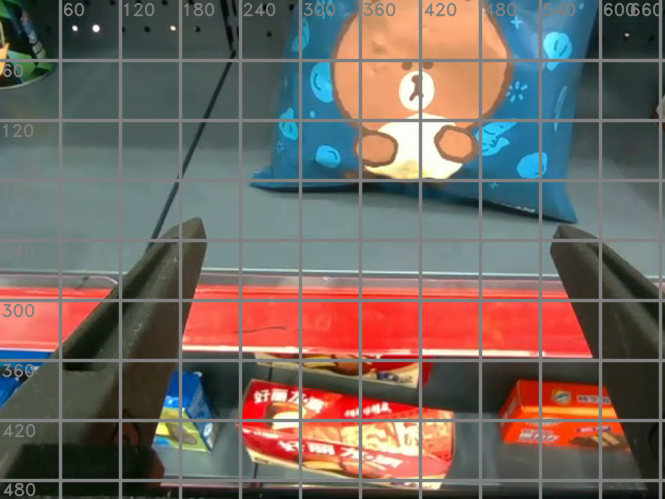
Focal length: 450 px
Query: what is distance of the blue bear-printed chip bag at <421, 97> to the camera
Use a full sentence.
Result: The camera is separated from the blue bear-printed chip bag at <421, 97> by 23.5 centimeters.
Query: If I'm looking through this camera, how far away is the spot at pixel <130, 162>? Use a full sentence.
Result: Seen from the camera, the spot at pixel <130, 162> lies at a depth of 34.6 centimeters.
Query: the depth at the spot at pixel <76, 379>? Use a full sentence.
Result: The spot at pixel <76, 379> is at a depth of 7.4 centimeters.
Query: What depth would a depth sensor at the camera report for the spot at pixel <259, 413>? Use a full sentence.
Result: Along the camera's viewing axis, the spot at pixel <259, 413> is 54.9 centimeters out.
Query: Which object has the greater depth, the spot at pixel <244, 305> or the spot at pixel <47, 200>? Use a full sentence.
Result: Looking at the spot at pixel <244, 305> and the spot at pixel <47, 200>, the one further back is the spot at pixel <47, 200>.
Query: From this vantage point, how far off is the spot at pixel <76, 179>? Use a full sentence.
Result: The estimated depth of the spot at pixel <76, 179> from the camera is 33.4 centimeters.
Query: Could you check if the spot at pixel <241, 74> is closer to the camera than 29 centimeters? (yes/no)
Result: No.
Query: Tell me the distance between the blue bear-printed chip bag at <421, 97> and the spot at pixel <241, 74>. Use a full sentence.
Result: Between the blue bear-printed chip bag at <421, 97> and the spot at pixel <241, 74>, the distance is 25.0 centimeters.
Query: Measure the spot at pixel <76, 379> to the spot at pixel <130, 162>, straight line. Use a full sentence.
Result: In the real scene, the spot at pixel <76, 379> and the spot at pixel <130, 162> are separated by 30.5 centimeters, point to point.
